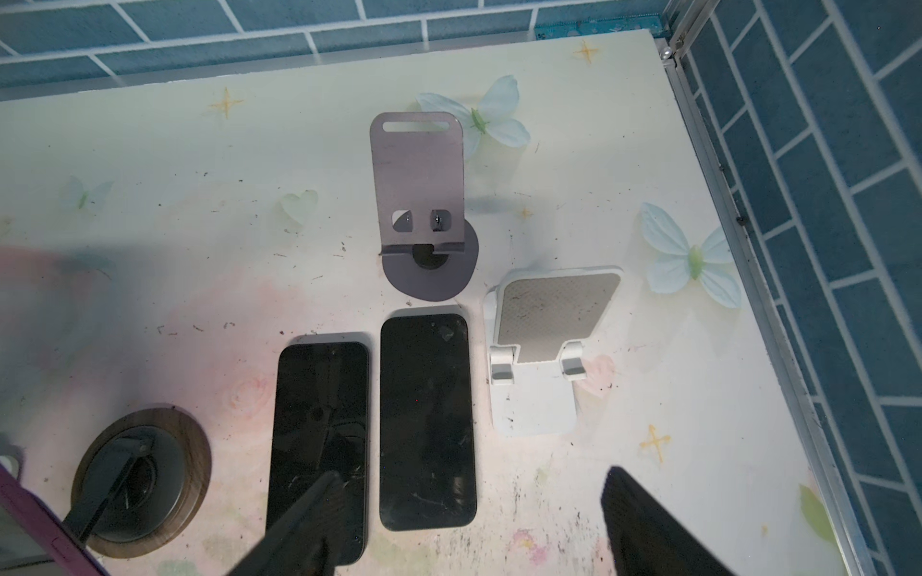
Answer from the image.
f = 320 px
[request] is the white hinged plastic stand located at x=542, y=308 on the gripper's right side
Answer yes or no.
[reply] Yes
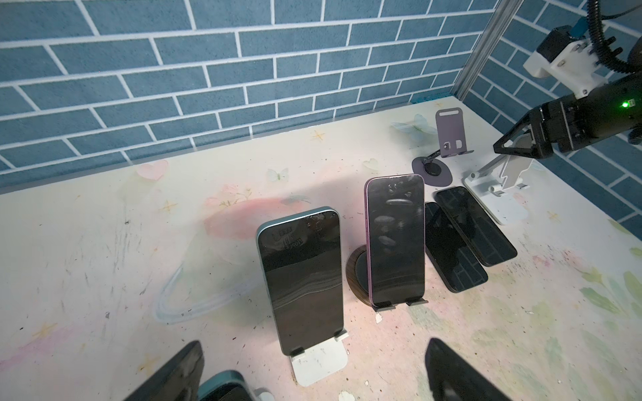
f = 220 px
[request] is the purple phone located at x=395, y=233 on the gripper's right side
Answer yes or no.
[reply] Yes
